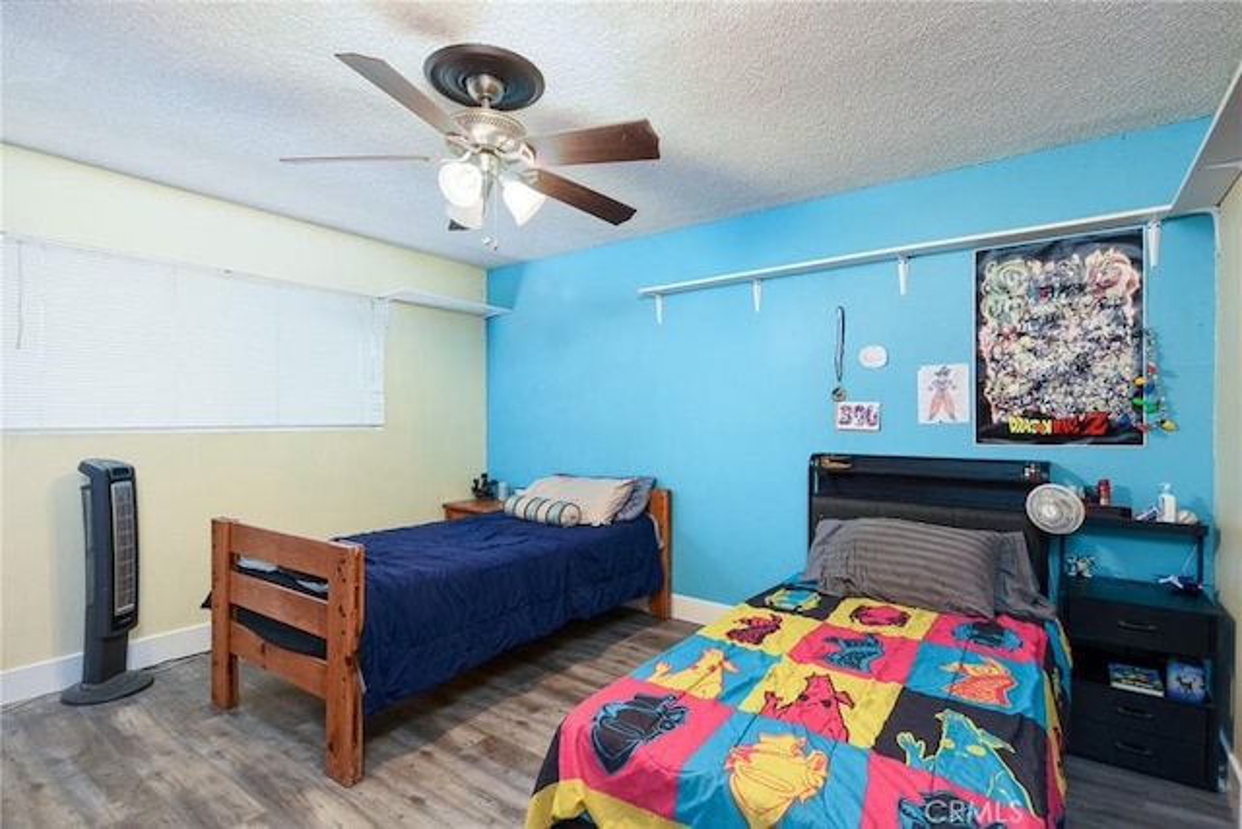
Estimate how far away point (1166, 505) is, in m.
2.305
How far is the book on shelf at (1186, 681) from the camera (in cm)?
212.5
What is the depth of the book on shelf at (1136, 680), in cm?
220.7
